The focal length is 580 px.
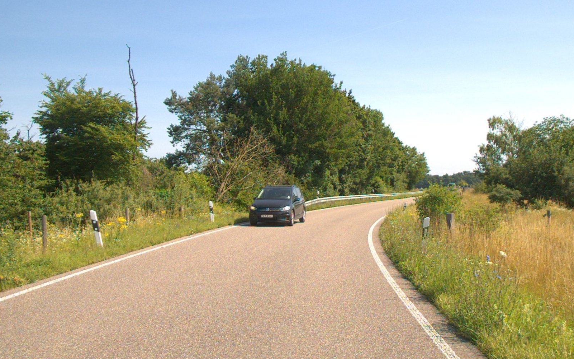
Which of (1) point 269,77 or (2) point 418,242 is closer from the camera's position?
(2) point 418,242

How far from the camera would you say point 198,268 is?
1093 centimetres

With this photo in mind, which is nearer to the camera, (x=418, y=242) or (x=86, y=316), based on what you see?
(x=86, y=316)

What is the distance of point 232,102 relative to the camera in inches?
2154

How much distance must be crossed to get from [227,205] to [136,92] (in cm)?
784

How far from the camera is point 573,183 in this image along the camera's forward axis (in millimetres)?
44196

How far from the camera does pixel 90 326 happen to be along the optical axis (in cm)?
629

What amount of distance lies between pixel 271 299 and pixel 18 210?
62.9 feet

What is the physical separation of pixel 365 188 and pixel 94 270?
6632cm

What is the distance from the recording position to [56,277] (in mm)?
9733

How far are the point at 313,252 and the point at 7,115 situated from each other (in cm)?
1930

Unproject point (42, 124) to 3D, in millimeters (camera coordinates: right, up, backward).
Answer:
(-12698, 2716, -30508)

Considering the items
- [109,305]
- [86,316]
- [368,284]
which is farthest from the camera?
[368,284]

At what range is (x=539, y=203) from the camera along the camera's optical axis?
41554 millimetres

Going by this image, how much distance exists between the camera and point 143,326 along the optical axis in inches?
249

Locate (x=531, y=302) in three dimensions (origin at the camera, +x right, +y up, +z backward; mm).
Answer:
(3295, -1582, -7700)

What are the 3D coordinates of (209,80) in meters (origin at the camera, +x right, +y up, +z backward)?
(-6.80, 8.26, -51.43)

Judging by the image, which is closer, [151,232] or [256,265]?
[256,265]

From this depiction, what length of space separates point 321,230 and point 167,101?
32785 millimetres

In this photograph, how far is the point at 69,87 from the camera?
32.1 metres

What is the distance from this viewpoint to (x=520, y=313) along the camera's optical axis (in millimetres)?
6990

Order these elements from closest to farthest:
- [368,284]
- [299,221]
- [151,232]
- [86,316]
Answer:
[86,316], [368,284], [151,232], [299,221]

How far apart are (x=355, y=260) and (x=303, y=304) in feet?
16.8
